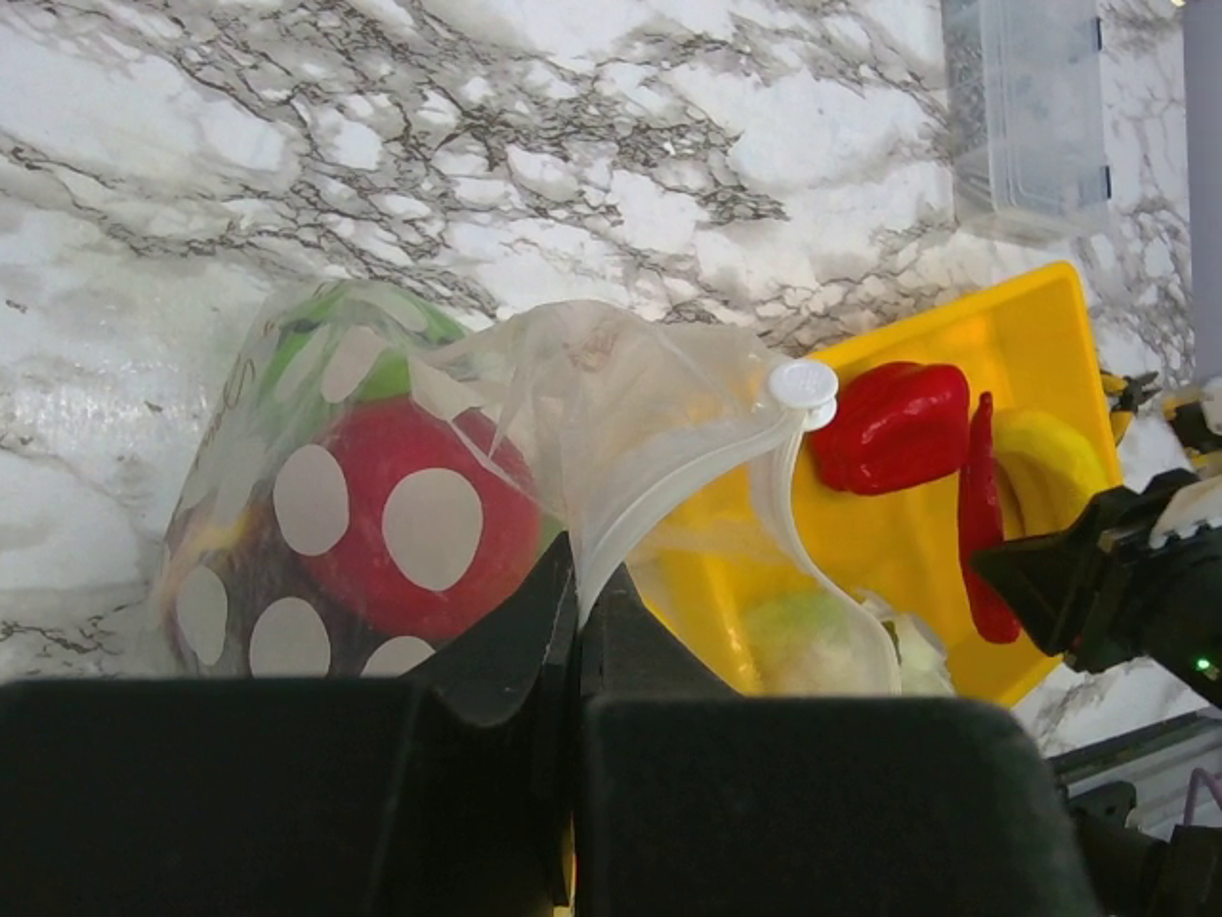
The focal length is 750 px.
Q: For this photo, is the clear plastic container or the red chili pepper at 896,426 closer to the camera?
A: The red chili pepper
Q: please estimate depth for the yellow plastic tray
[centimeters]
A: About 54.2 centimeters
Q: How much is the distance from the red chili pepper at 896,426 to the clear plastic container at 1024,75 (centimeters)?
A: About 32.2 centimeters
